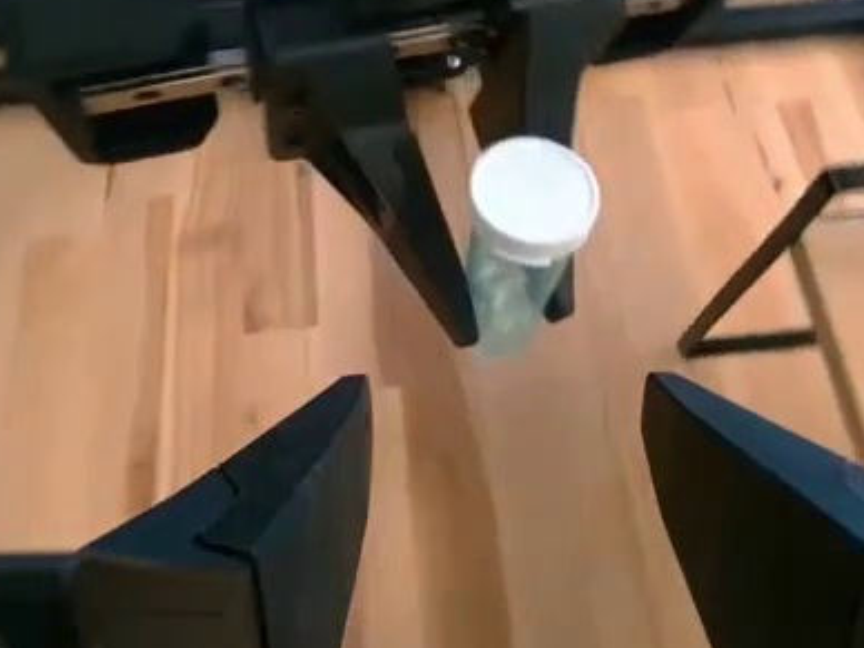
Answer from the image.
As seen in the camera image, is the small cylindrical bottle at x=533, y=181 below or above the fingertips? Above
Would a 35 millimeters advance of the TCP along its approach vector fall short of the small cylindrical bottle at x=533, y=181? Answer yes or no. Yes
